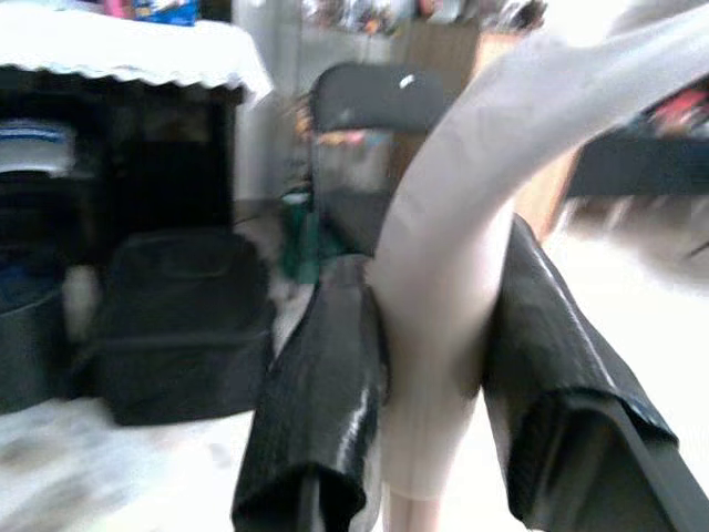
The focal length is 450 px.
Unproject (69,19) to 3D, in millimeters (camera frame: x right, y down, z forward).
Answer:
(-577, -481, 907)

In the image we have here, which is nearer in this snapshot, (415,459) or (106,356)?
(415,459)

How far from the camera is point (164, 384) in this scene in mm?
897

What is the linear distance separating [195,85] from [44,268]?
0.512 m

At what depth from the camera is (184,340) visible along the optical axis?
2.815ft

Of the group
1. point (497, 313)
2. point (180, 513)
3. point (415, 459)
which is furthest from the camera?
point (180, 513)

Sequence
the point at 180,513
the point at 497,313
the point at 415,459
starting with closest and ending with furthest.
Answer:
the point at 497,313, the point at 415,459, the point at 180,513

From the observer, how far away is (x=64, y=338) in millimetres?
943

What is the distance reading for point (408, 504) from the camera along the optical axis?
0.104 metres

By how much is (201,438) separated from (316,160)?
66.7 cm

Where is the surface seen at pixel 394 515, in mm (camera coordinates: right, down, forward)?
(9, 62, 108)

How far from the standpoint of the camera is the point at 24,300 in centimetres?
86.2

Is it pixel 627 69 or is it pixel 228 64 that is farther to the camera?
pixel 228 64

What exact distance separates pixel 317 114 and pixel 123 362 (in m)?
0.688

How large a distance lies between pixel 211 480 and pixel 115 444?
214 mm

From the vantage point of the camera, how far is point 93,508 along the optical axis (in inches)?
31.70

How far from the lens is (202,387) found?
923 millimetres

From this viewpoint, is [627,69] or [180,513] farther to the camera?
[180,513]

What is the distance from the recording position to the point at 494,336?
70 mm

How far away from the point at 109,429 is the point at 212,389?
22.7 centimetres

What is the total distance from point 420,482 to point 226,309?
89.8cm

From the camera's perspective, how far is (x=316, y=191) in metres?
1.074

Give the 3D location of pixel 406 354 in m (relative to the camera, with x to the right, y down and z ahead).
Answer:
(0.008, 0.016, 0.075)
